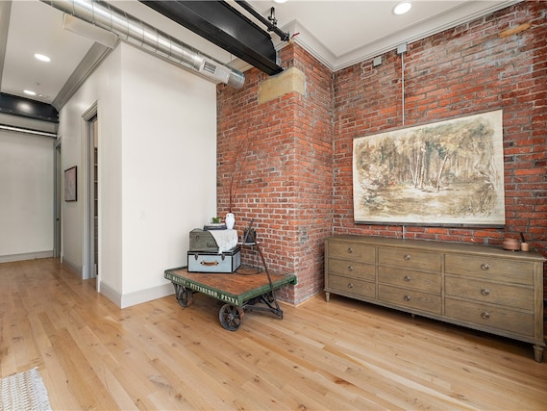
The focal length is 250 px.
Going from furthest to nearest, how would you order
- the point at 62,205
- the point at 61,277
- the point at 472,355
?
the point at 62,205 → the point at 61,277 → the point at 472,355

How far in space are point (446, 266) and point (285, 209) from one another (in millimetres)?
1798

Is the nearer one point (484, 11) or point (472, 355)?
point (472, 355)

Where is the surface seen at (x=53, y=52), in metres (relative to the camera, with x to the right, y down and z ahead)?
(-3.16, -2.20, 3.74)

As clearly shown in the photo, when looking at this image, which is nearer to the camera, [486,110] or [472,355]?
[472,355]

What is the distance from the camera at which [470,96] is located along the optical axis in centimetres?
266

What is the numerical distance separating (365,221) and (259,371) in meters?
2.28

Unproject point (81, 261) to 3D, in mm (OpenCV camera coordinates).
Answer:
(-3316, 965, 4482)

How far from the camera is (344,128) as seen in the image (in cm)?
366

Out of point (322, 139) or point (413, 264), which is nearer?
point (413, 264)

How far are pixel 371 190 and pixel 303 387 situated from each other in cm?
246

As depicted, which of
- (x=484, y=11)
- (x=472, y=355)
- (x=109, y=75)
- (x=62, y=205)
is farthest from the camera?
(x=62, y=205)

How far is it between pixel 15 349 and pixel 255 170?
292 cm

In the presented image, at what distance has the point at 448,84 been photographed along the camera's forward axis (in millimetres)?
2794

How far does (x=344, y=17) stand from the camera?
9.15ft

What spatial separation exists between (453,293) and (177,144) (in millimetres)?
3759

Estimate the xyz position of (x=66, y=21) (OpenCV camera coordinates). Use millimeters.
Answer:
(-1946, -1737, 2451)

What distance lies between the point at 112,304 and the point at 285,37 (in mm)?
3835

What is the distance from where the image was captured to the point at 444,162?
109 inches

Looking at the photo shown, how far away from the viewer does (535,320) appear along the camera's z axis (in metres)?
1.93

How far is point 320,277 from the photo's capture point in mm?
3539

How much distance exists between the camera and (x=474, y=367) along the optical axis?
1.89 m

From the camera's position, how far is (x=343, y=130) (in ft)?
12.1
